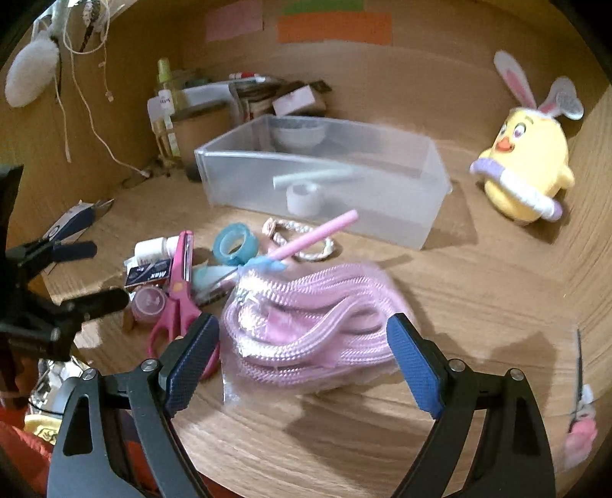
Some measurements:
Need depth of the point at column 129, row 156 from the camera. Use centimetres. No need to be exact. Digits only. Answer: 37
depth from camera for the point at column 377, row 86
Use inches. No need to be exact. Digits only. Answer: 13
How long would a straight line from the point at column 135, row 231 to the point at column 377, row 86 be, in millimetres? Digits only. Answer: 445
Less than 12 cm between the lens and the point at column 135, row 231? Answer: nope
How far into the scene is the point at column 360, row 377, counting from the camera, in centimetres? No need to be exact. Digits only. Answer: 13
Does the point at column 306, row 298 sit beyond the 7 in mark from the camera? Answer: nope
